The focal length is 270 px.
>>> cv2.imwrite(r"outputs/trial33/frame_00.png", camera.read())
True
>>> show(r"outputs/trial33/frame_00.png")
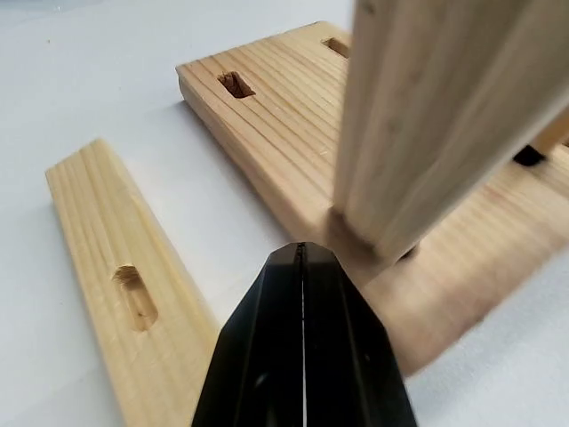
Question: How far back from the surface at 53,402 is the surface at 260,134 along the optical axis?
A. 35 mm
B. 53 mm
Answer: B

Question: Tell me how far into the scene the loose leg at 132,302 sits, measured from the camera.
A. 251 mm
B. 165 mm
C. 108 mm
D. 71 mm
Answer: C

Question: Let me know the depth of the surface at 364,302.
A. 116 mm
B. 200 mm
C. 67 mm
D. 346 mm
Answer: C

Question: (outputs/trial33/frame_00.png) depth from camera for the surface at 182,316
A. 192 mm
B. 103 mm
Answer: B

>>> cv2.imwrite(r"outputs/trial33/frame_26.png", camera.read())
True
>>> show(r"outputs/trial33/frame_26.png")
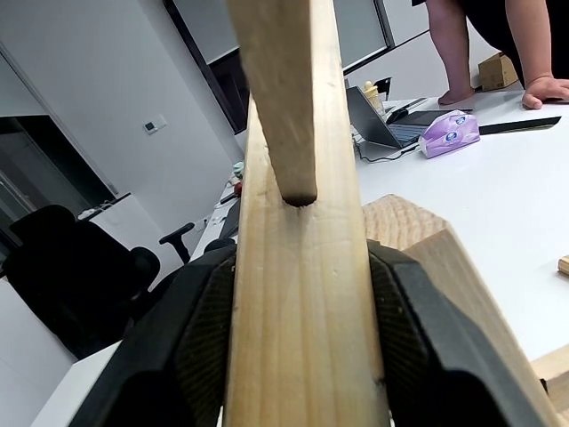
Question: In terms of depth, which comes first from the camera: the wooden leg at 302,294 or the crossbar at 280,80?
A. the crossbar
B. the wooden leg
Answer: A

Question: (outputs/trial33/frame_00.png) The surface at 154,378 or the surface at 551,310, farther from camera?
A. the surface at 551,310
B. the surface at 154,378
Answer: A

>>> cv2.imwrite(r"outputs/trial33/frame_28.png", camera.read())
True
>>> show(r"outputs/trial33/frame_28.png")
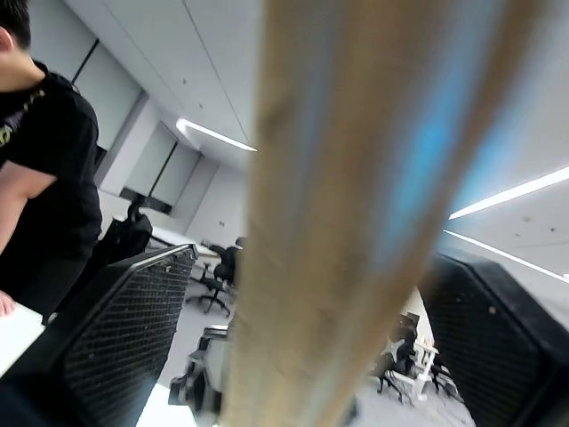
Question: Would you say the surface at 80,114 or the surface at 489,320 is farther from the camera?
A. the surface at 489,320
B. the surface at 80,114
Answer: B

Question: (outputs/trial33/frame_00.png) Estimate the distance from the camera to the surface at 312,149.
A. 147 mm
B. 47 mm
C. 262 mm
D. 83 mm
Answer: A

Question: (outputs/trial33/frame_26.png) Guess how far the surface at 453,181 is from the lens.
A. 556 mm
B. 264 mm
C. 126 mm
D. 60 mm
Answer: A

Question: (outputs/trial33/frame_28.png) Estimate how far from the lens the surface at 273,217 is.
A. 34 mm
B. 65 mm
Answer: B

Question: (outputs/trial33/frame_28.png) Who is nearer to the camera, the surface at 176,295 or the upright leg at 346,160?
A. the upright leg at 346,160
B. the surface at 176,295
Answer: A

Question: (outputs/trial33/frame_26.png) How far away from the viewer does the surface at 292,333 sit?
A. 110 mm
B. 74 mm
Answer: B

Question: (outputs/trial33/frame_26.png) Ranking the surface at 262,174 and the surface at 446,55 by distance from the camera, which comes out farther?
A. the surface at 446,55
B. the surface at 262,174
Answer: A

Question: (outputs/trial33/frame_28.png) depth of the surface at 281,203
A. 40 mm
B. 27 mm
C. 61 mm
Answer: C

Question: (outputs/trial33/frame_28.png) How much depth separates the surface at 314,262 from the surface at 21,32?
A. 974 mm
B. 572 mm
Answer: B

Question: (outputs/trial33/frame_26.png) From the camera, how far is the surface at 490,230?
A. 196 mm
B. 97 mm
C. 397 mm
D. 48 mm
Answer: C

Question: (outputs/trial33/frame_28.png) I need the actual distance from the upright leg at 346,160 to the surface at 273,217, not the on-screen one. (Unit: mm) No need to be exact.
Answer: 22 mm

